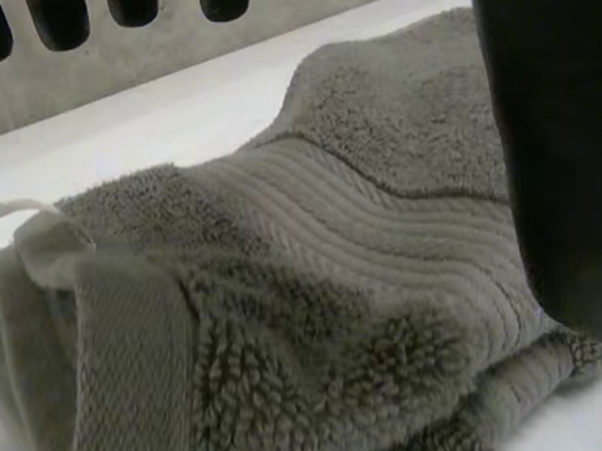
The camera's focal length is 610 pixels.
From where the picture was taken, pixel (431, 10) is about 795 mm away.
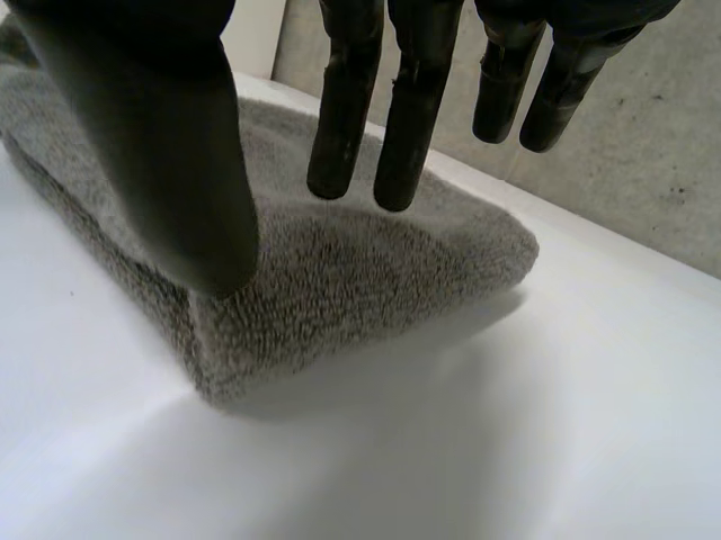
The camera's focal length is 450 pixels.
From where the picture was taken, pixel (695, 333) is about 373 mm away.
